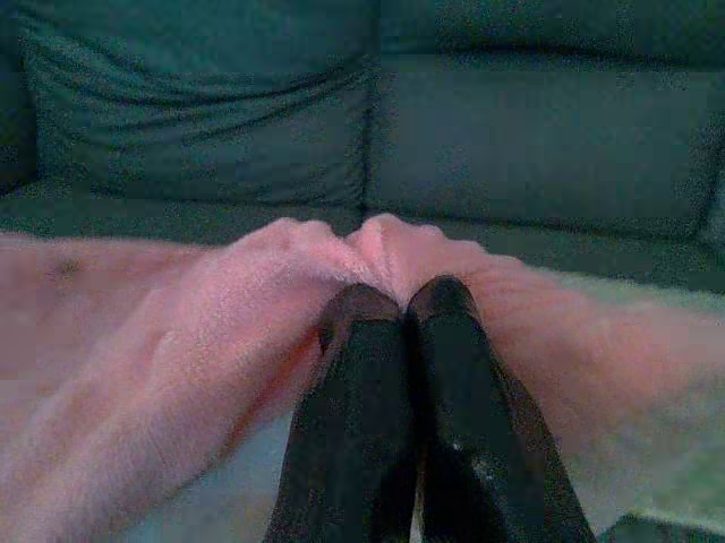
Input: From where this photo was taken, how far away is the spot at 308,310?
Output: The spot at 308,310 sits about 9.8 cm away.
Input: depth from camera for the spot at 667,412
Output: Maybe 7.8 cm.
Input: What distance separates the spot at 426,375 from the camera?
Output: It's roughly 6.6 cm from the lens.
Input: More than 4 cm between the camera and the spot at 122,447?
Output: yes
